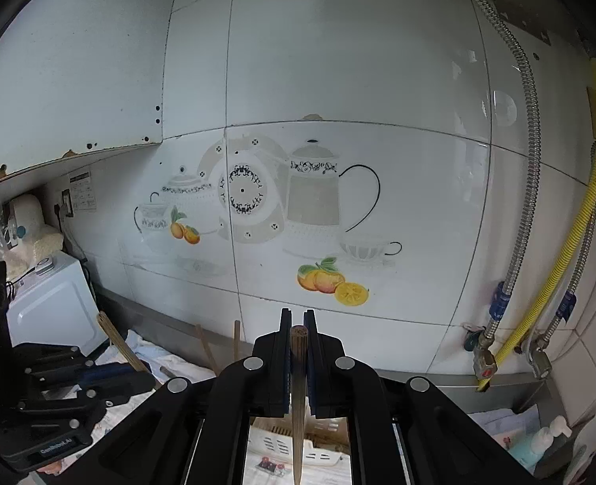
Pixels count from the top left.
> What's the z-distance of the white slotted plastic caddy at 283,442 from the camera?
about 234 mm
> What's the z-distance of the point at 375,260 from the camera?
about 293 mm
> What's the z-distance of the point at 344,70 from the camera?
about 223 mm
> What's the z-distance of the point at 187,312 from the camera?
about 441 mm
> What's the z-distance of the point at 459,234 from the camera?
about 248 mm
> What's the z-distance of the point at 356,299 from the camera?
about 319 mm
